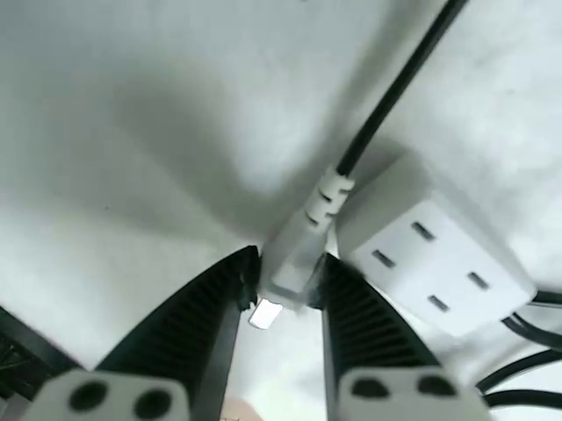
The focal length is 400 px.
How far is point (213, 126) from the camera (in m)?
0.105
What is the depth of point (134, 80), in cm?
9.9
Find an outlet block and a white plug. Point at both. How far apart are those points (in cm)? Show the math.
Outlet block: pixel (439, 273), depth ~ 10.4 cm
White plug: pixel (303, 239), depth ~ 11.0 cm
Offset in the image plane ~ 3.6 cm
Depth offset = 11.0 - 10.4 = 0.6 cm
Distance = sqrt(offset in the image plane**2 + depth offset**2) = sqrt(3.6**2 + 0.6**2) = 3.6 cm
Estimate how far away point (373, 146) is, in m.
0.108
